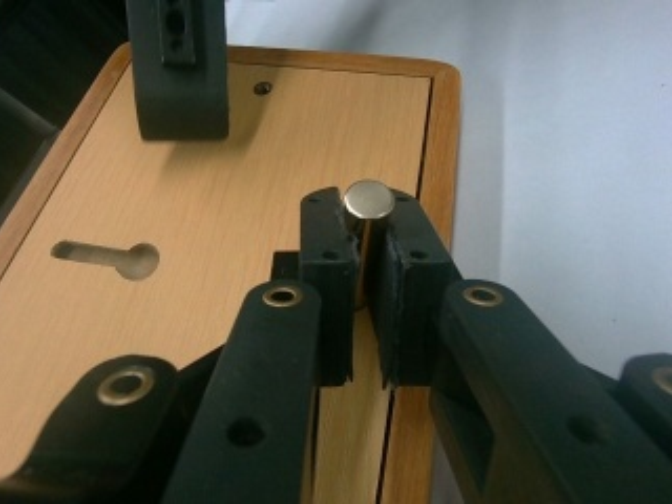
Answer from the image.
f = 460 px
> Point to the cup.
Not in frame
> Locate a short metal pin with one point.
[368, 198]
